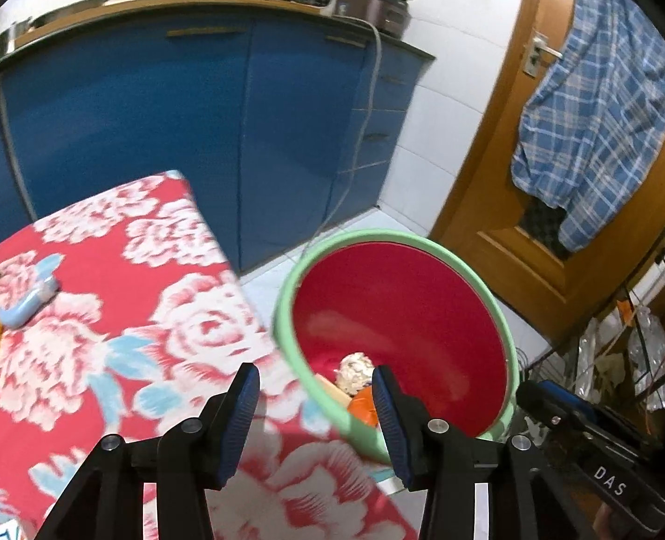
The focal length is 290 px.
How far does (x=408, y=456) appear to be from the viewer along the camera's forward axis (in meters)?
0.07

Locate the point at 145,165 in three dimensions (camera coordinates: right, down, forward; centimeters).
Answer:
(-34.5, -20.7, 43.2)

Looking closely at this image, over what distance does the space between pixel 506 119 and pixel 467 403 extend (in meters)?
0.94

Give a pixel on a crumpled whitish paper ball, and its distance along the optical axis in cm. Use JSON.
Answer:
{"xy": [355, 366], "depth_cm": 42.4}

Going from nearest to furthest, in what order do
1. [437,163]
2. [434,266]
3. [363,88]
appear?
[434,266]
[363,88]
[437,163]

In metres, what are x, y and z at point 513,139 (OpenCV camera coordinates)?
(0.623, -0.462, 0.775)

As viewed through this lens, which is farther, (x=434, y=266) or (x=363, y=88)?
(x=363, y=88)

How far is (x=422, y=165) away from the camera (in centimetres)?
113.1

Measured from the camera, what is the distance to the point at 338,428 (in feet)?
0.50

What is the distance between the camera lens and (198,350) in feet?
0.54

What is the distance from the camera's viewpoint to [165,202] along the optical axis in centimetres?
26.9

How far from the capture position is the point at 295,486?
0.12 meters

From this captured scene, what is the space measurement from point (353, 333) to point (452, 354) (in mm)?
150

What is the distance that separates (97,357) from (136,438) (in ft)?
0.22

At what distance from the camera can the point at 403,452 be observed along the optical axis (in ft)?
0.23

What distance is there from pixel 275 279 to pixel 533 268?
3.234ft

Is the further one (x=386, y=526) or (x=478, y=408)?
(x=478, y=408)

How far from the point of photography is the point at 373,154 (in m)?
1.06

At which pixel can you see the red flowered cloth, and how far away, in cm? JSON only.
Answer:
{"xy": [138, 303], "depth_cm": 17.8}
